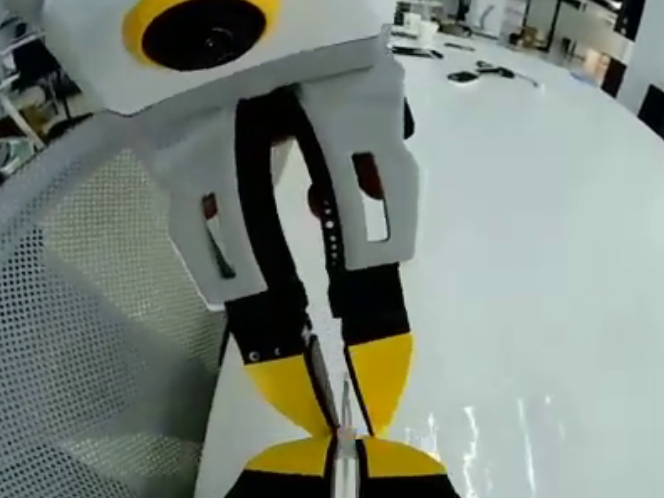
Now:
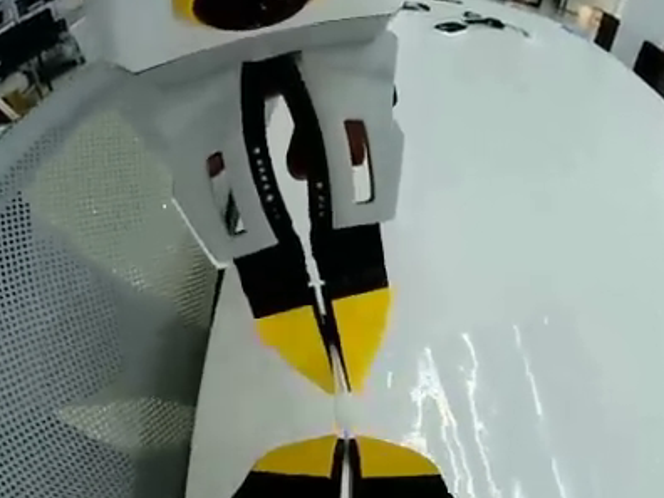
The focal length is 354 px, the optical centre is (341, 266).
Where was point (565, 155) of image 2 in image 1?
[574, 206]
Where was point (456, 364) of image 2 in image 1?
[465, 416]
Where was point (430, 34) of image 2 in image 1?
[442, 84]
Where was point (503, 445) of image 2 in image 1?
[509, 494]
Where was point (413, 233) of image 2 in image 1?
[431, 282]
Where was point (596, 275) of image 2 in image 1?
[601, 327]
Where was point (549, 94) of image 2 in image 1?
[558, 144]
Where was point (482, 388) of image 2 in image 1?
[489, 439]
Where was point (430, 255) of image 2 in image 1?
[441, 308]
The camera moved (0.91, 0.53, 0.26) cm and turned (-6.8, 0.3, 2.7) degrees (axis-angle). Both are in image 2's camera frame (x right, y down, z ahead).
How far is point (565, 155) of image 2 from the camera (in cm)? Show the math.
In image 1: (574, 206)
Lens distortion: too large to triangulate
Depth ≈ 36.6 cm
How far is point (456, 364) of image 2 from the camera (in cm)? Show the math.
In image 1: (465, 416)
Lens distortion: too large to triangulate
Depth ≈ 20.9 cm
